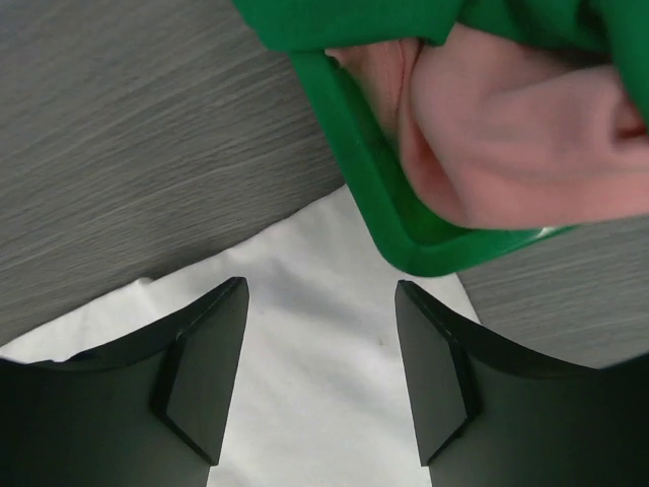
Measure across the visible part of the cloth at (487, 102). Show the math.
Physical size ≈ 6.0 cm
Endpoints: (482, 31), (498, 228)
Apparent size = √((498 − 482)² + (228 − 31)²) = 198 px
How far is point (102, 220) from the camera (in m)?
0.233
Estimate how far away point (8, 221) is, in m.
0.249
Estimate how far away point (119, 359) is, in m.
0.074
